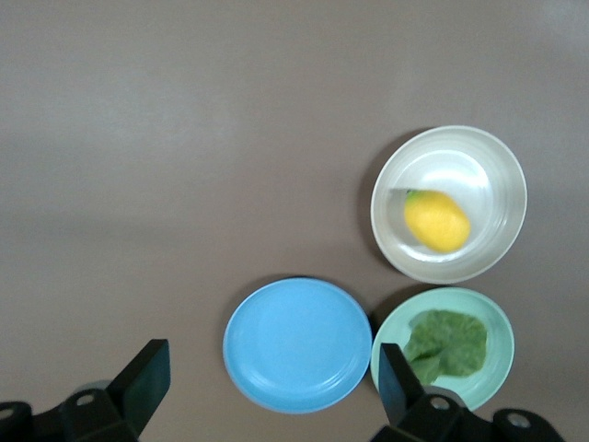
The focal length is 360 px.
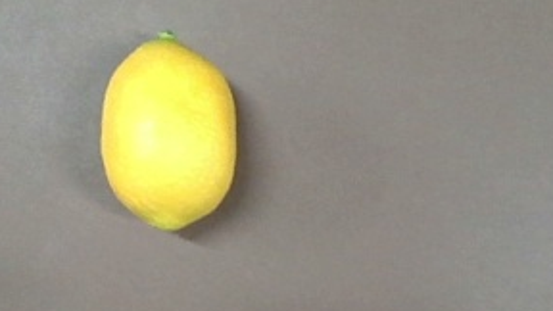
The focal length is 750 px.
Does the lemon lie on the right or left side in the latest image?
left
